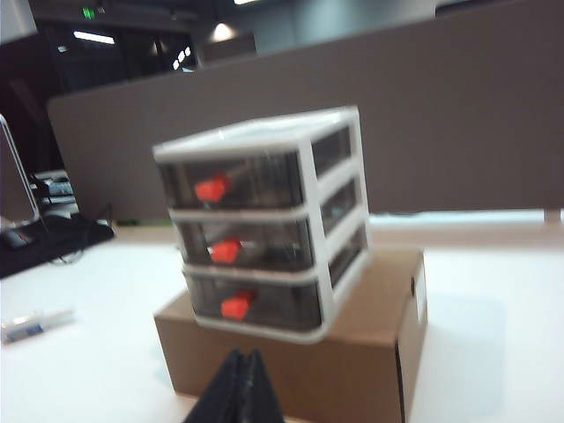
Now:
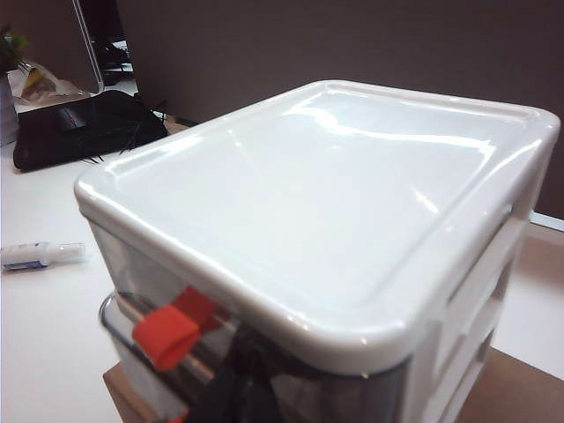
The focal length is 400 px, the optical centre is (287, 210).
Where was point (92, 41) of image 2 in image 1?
[27, 177]
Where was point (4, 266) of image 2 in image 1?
[7, 336]
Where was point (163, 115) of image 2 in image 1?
[106, 221]
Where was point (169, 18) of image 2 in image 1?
[109, 141]
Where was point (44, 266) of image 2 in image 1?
[42, 330]
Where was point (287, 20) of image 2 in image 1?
[208, 125]
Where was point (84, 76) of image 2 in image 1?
[18, 208]
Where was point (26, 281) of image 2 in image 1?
[30, 342]
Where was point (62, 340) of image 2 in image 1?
[82, 362]
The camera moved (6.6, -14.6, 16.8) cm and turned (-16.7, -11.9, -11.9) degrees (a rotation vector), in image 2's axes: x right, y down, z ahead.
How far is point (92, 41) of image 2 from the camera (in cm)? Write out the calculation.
In image 1: (27, 177)
Lens distortion: small
Without the rotation = (27, 177) rotated by (16.7, 11.9, 11.9) degrees = (140, 19)
Disparity in x = 140 - 92 = 48 px
Pixels from centre = 140 - 287 = -147 px
Depth = (focal length * move right - pixels from centre * move ahead) / disparity = (400 * 6.6 - (-147) * 16.8) / 48 = (2640 - (-2469.6)) / 48 = 5109.6 / 48 = 106.5 cm
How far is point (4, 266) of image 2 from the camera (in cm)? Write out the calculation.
In image 1: (7, 336)
Lens distortion: small
Without the rotation = (7, 336) rotated by (16.7, 11.9, 11.9) degrees = (116, 165)
Disparity in x = 116 - 4 = 112 px
Pixels from centre = 116 - 287 = -171 px
Depth = (focal length * move right - pixels from centre * move ahead) / disparity = (400 * 6.6 - (-171) * 16.8) / 112 = (2640 - (-2872.8)) / 112 = 5512.8 / 112 = 49.2 cm
